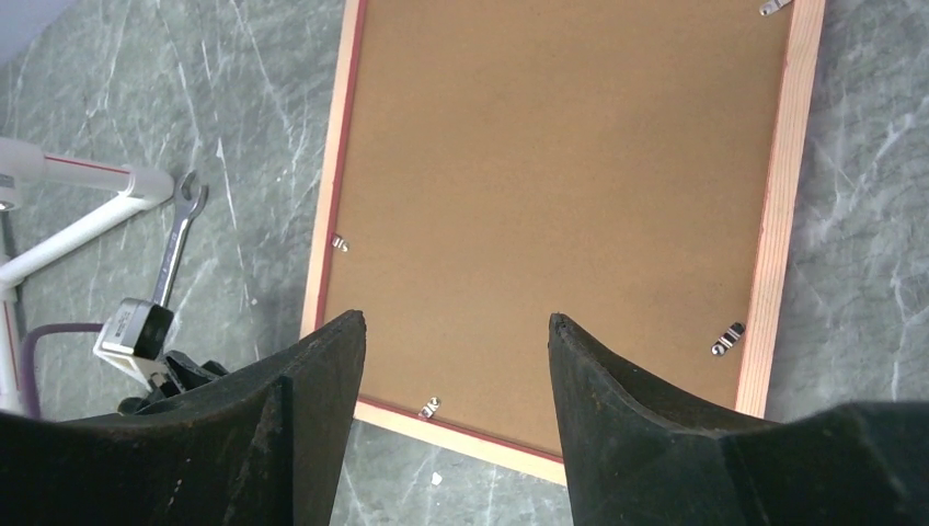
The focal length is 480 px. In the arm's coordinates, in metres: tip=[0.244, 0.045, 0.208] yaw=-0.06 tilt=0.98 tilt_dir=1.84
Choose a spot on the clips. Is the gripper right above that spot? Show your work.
Clips: at (726, 338)
Spot straight below the gripper: (592, 297)
Error right in the picture: about 0.083 m
Error up in the picture: about -0.023 m
Picture right, in the arm's axes = (cos(yaw), sin(yaw)) = (cos(-0.06), sin(-0.06)) = (0.998, -0.060)
Picture up, in the arm's axes = (-sin(yaw), cos(yaw)) = (0.060, 0.998)
Move = error right * picture right + error up * picture up = 0.083 * (0.998, -0.060) + (-0.023) * (0.060, 0.998) = (0.081, -0.028) m
Target = tip + move = (0.244, 0.045) + (0.081, -0.028) = (0.325, 0.017) m
Distance to move = sqrt(0.081^2 + (-0.028)^2) = 0.086 m
Lined up (within 0.02 m)? 0.086 >= 0.02, so no
